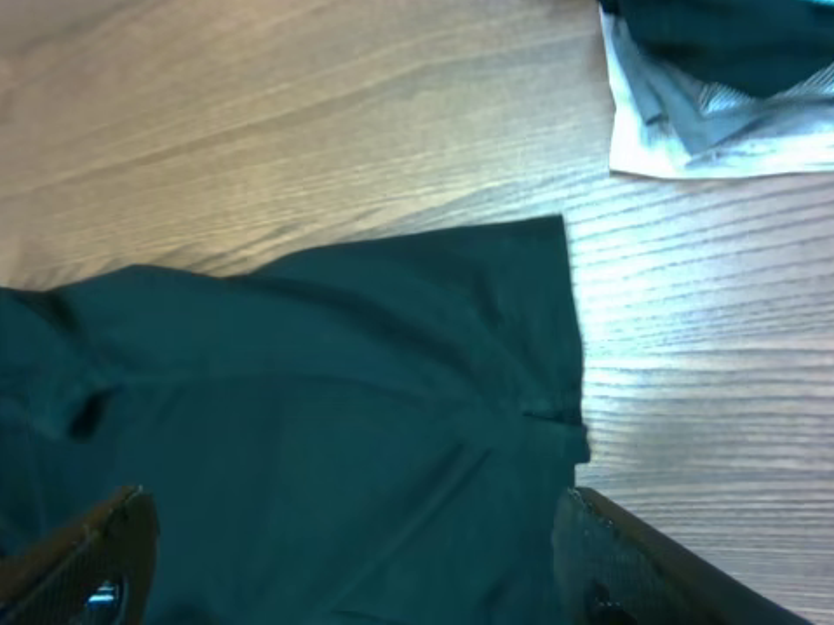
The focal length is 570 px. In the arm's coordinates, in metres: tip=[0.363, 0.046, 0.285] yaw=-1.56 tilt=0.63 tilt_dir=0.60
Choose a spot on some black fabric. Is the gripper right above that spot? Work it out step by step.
Black fabric: at (329, 397)
Spot straight below the gripper: (523, 401)
Gap right in the image ≈ -0.140 m
Gap up in the image ≈ -0.003 m
Image right, in the arm's axes = (cos(yaw), sin(yaw)) = (cos(-1.56), sin(-1.56)) = (0.011, -1.000)
Image up, in the arm's axes = (-sin(yaw), cos(yaw)) = (1.000, 0.011)
Move = gap right × image right + gap up × image up = -0.140 × (0.011, -1.000) + (-0.003) × (1.000, 0.011) = (-0.005, 0.140) m
Goal = tip + move = (0.363, 0.046) + (-0.005, 0.140) = (0.358, 0.186) m
Length of the move = √((-0.005)² + 0.140²) = 0.140 m
Lined up (within 0.02 m)? 0.140 ≥ 0.02, so no
